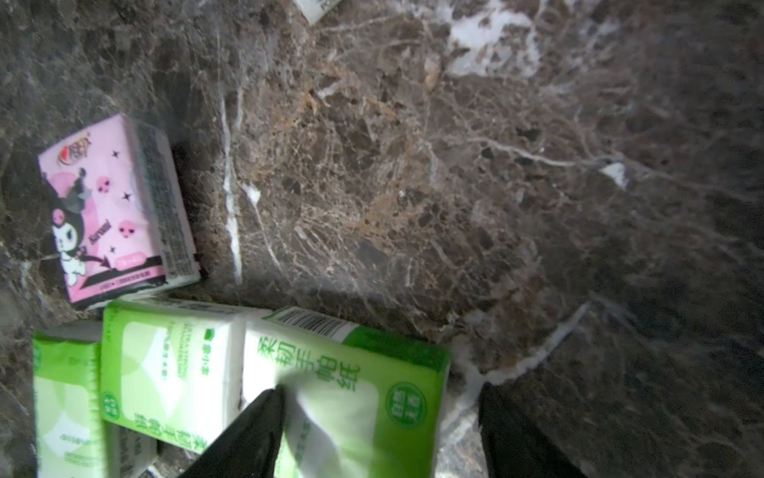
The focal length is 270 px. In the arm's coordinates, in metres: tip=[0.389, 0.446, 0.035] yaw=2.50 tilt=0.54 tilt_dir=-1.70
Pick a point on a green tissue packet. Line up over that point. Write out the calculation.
Green tissue packet: at (362, 379)
Spot straight below the gripper: (380, 398)
Error right in the image ~ -0.003 m
Error up in the image ~ 0.011 m
Image right, in the arm's axes = (cos(yaw), sin(yaw)) = (cos(2.50), sin(2.50)) = (-0.801, 0.598)
Image up, in the arm's axes = (-sin(yaw), cos(yaw)) = (-0.598, -0.801)
Move = error right * image right + error up * image up = -0.003 * (-0.801, 0.598) + 0.011 * (-0.598, -0.801) = (-0.004, -0.011) m
Target = tip + move = (0.389, 0.446) + (-0.004, -0.011) = (0.385, 0.435) m
Length of the move = sqrt((-0.004)**2 + (-0.011)**2) = 0.012 m
Lined up before moving (within 0.02 m)? 0.012 < 0.02, so yes
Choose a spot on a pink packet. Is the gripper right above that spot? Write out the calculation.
Pink packet: at (125, 249)
Spot straight below the gripper: (380, 398)
Error right in the image ~ -0.112 m
Error up in the image ~ 0.049 m
Image right, in the arm's axes = (cos(yaw), sin(yaw)) = (cos(2.50), sin(2.50)) = (-0.801, 0.598)
Image up, in the arm's axes = (-sin(yaw), cos(yaw)) = (-0.598, -0.801)
Move = error right * image right + error up * image up = -0.112 * (-0.801, 0.598) + 0.049 * (-0.598, -0.801) = (0.060, -0.106) m
Target = tip + move = (0.389, 0.446) + (0.060, -0.106) = (0.449, 0.340) m
Length of the move = sqrt(0.060**2 + (-0.106)**2) = 0.122 m
Lined up (within 0.02 m)? 0.122 >= 0.02, so no
